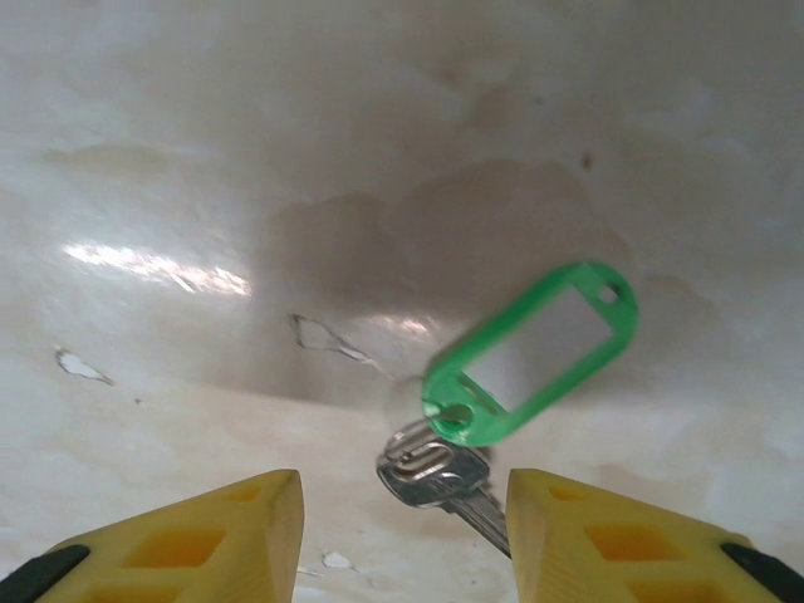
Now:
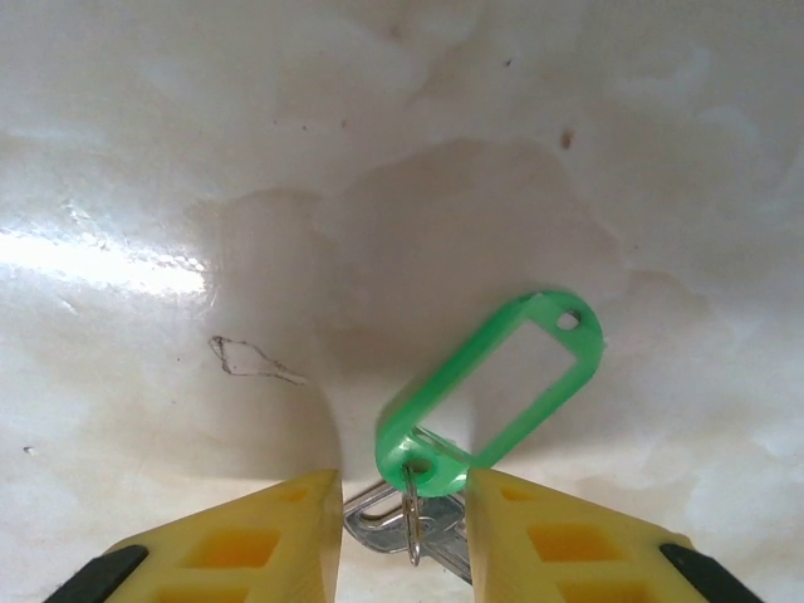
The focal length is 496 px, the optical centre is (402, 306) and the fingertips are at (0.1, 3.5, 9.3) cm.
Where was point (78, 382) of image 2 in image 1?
[183, 348]
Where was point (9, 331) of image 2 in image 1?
[137, 302]
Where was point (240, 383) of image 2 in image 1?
[310, 355]
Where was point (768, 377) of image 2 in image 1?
[773, 378]
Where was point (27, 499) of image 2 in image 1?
[132, 444]
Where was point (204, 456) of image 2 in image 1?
[276, 417]
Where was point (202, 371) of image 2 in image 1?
[281, 344]
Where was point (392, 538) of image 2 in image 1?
[423, 494]
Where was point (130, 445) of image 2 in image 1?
[216, 404]
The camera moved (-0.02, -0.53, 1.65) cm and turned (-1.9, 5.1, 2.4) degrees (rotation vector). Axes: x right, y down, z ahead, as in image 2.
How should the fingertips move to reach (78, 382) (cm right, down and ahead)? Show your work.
Match in image 1: (183, 348)
Lens distortion: small
Without the rotation = (183, 348) rotated by (1.9, -5.1, -2.4) degrees = (130, 343)
Disparity in x = 130 - 78 = 52 px
Pixels from centre = 130 - 402 = -272 px
Depth = (focal length · move right - pixels from centre · move ahead) / disparity = (496 · (-0.02) - (-272) · 1.65) / 52 = (-9.92 - (-448.8)) / 52 = 438.88 / 52 = 8.4 cm
Right of the camera = (x - centre x) · depth / focal length = (78 - 402) · 8.4 / 496 = -5.5 cm
Down from the camera = (y - centre y) · depth / focal length = (382 - 306) · 8.4 / 496 = 1.3 cm
From the fingertips = (right, down, depth) - fingertips = (-5.5, 1.3, 8.4) - (0.1, 3.5, 9.3) = (-5.6, -2.2, -0.9) cm
Between the fingers? no
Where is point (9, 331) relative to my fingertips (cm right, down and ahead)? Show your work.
Match in image 1: (137, 302)
Lens distortion: small
Without the rotation = (137, 302) rotated by (1.9, -5.1, -2.4) degrees = (77, 298)
Disparity in x = 77 - 9 = 68 px
Pixels from centre = 77 - 402 = -325 px
Depth = (focal length · move right - pixels from centre · move ahead) / disparity = (496 · (-0.02) - (-325) · 1.65) / 68 = (-9.92 - (-536.25)) / 68 = 526.33 / 68 = 7.7 cm
Right of the camera = (x - centre x) · depth / focal length = (9 - 402) · 7.7 / 496 = -6.1 cm
Down from the camera = (y - centre y) · depth / focal length = (331 - 306) · 7.7 / 496 = 0.4 cm
From the fingertips = (right, down, depth) - fingertips = (-6.1, 0.4, 7.7) - (0.1, 3.5, 9.3) = (-6.2, -3.1, -1.6) cm
Between the fingers? no
